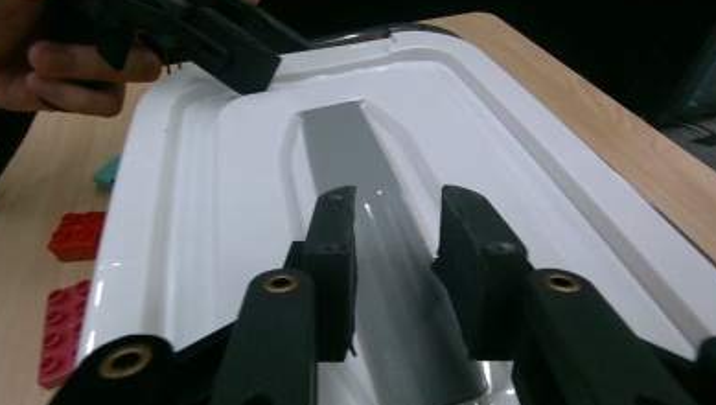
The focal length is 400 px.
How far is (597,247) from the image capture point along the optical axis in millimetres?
117

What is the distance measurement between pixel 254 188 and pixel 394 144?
0.06 m

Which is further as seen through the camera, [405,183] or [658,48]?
[658,48]

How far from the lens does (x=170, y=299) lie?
0.11m

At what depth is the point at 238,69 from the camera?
17.8cm

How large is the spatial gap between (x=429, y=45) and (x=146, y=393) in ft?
0.69

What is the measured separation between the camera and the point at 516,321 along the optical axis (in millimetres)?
73

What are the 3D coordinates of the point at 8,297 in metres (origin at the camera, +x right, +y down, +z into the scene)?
(-0.240, 0.065, 0.279)

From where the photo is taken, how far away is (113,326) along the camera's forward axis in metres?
0.10

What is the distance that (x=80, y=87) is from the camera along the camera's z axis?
215mm

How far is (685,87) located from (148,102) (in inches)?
60.03

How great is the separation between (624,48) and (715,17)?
0.674 ft

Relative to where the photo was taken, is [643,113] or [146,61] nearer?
[146,61]

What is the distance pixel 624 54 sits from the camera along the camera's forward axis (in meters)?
1.19

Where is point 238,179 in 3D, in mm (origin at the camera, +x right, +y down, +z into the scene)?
(-49, -10, 166)

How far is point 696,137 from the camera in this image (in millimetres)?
1322

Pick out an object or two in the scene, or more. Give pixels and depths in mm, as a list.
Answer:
- handle strip (345,150): 176 mm

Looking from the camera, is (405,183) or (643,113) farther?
(643,113)
